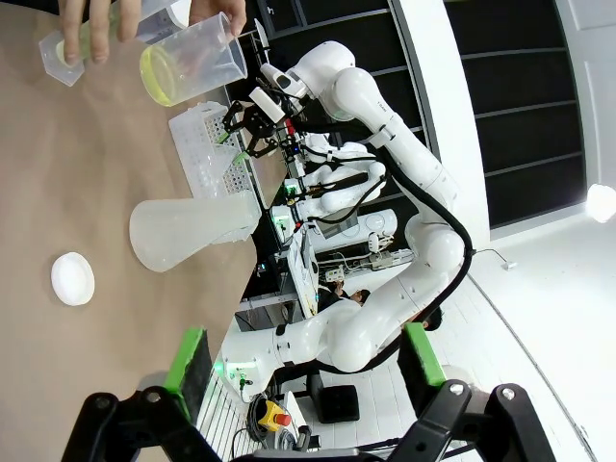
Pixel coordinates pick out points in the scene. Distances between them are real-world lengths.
pixel (360, 19)–pixel (501, 250) distance - 3.87m
pixel (527, 287)–pixel (243, 264) distance - 4.07m
pixel (593, 345)–pixel (575, 250) distance - 1.93m
camera-to-pixel (527, 287) distance - 3.67m
